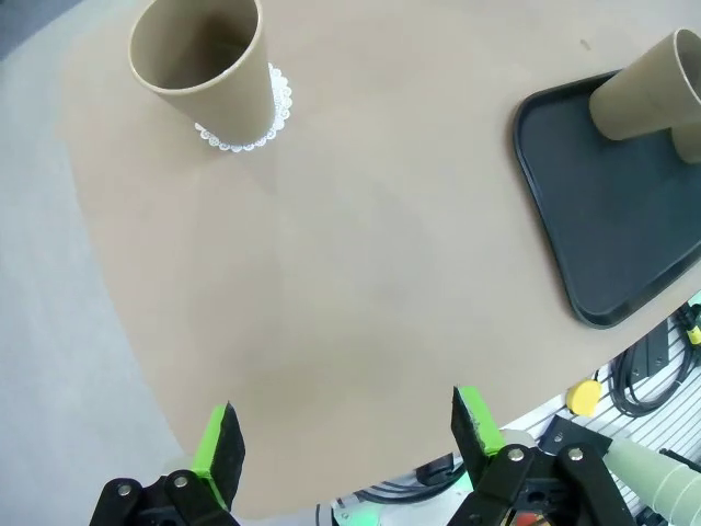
As far as I can tell, point (41,341) is 117 cm from the camera.
Point (59,170) lies at roughly 116 cm from the camera.
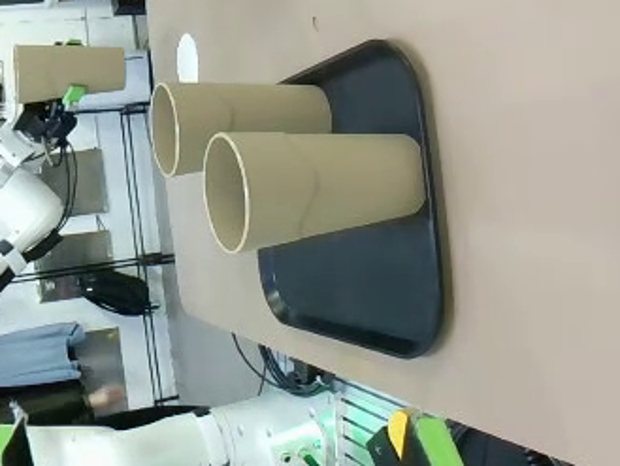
As far as I can tell, point (432,397) is 56 cm from the camera.
Point (315,114) lies at roughly 63 cm from the camera.
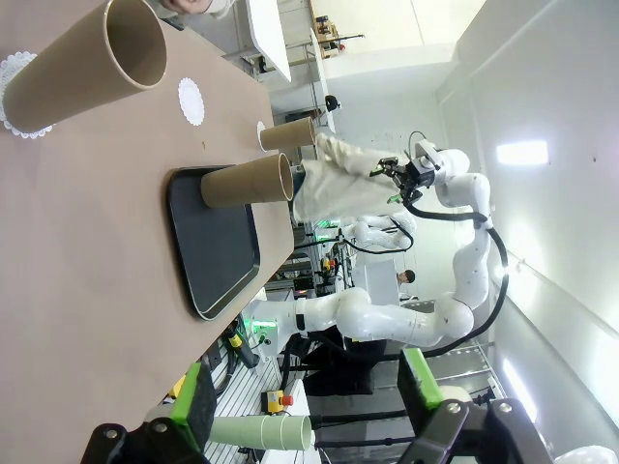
As far as I can tell, point (538,64) is 223 cm from the camera.
Point (349,97) lies at roughly 471 cm from the camera.
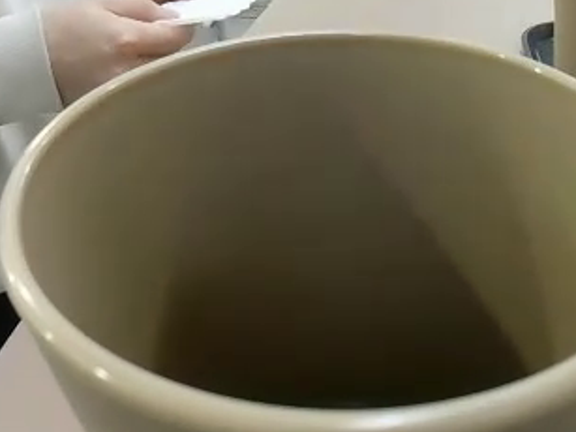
As far as I can tell, point (518,72) is 10 cm from the camera.
Point (226,126) lies at roughly 11 cm from the camera.
